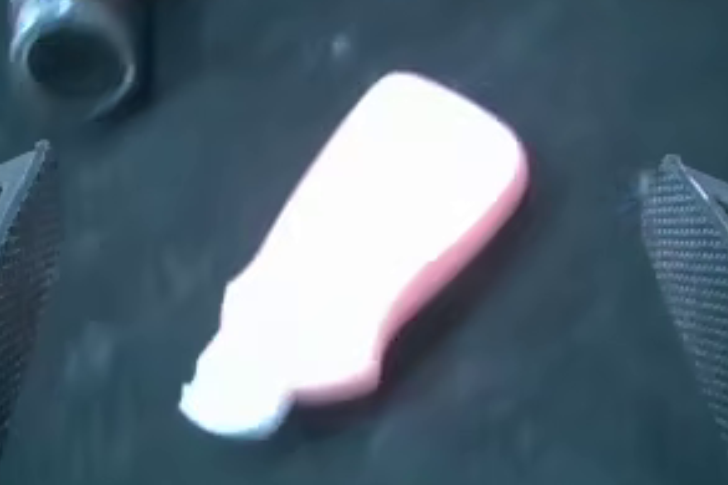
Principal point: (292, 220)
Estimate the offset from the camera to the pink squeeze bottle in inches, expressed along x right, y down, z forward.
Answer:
(1.3, -0.3, 9.1)
